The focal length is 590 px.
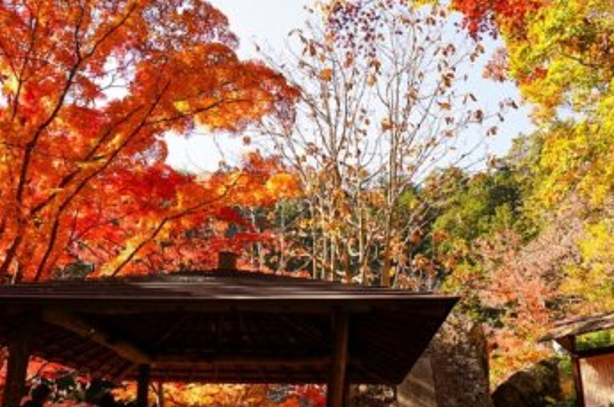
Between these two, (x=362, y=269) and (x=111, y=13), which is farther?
(x=362, y=269)

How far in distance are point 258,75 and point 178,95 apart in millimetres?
1174

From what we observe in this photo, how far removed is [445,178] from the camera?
42.7ft

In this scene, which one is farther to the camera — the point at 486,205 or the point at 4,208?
the point at 486,205

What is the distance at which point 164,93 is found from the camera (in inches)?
312

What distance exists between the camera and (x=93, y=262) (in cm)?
1095

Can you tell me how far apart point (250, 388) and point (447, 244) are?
57.2ft

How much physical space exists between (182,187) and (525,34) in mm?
7466

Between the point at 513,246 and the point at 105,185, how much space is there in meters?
19.8

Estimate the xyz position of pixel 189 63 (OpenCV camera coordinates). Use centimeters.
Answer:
(-152, -182, 801)

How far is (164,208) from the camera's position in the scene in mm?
8744

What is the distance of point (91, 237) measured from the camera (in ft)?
30.5

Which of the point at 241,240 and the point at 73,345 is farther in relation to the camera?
the point at 241,240

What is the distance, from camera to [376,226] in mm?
12311

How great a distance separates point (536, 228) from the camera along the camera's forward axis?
27.1 metres

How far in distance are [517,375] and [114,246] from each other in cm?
1054

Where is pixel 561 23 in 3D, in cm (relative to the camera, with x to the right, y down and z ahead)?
(444, -309, 1026)

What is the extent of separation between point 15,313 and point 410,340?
431 cm

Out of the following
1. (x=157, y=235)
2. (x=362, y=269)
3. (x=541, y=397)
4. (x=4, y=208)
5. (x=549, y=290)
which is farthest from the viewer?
(x=549, y=290)

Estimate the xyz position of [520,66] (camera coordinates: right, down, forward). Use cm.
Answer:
(425, -268, 1168)

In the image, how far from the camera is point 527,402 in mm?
14066

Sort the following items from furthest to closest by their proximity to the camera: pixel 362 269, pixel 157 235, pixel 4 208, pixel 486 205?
1. pixel 486 205
2. pixel 362 269
3. pixel 157 235
4. pixel 4 208

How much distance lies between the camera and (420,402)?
33.0ft
